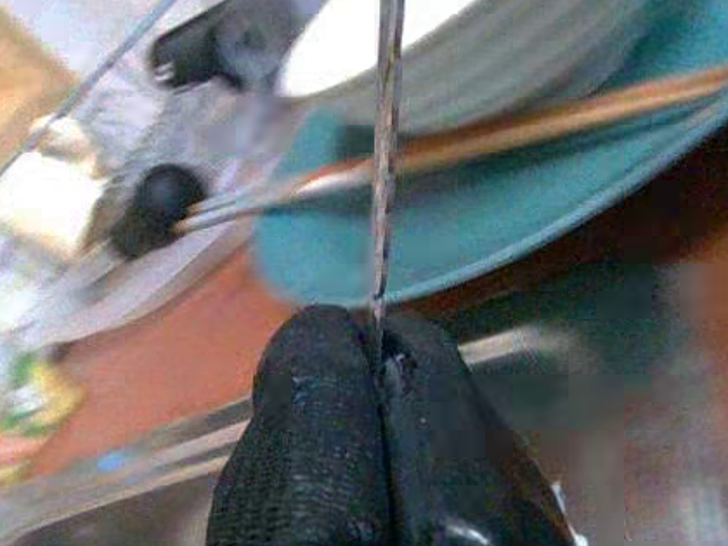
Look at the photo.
[request] Give me the depth of the point at (217, 319).
[reply] about 36 centimeters
[request] Hey, which is nearer the camera, the point at (229, 474) or the point at (165, 474)?
[reply] the point at (229, 474)
[request] Which has the larger distance to the camera, the point at (721, 16) or the point at (363, 399)?
[reply] the point at (721, 16)
[request] What's the camera's distance to the point at (680, 475)?
[reply] about 14 centimeters
[request] I'd like the distance from the camera to the point at (330, 422).
[reply] about 7 centimeters
